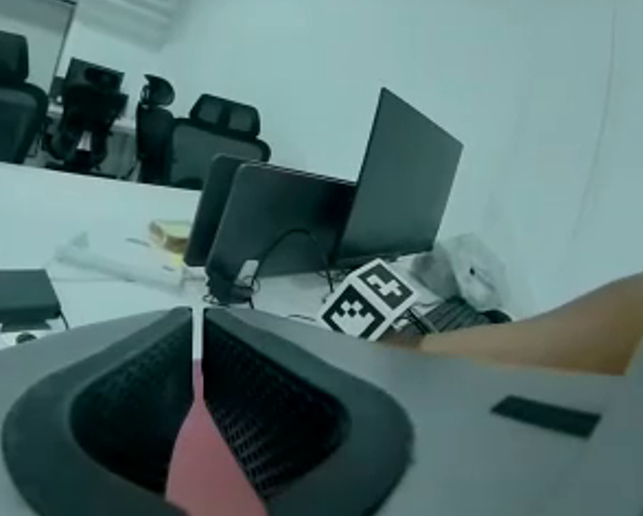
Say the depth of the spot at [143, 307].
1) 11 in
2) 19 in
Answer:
2) 19 in
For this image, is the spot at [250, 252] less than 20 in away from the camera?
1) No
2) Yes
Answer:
1) No
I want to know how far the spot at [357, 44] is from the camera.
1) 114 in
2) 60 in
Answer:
2) 60 in
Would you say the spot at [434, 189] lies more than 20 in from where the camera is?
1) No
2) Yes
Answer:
2) Yes
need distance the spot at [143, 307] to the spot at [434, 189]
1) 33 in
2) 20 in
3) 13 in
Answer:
1) 33 in
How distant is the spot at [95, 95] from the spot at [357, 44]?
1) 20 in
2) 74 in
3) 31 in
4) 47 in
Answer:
2) 74 in
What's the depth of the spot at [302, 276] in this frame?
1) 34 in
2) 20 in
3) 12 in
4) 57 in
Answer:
1) 34 in
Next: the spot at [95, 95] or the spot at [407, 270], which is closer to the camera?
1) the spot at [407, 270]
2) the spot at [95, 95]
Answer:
1) the spot at [407, 270]
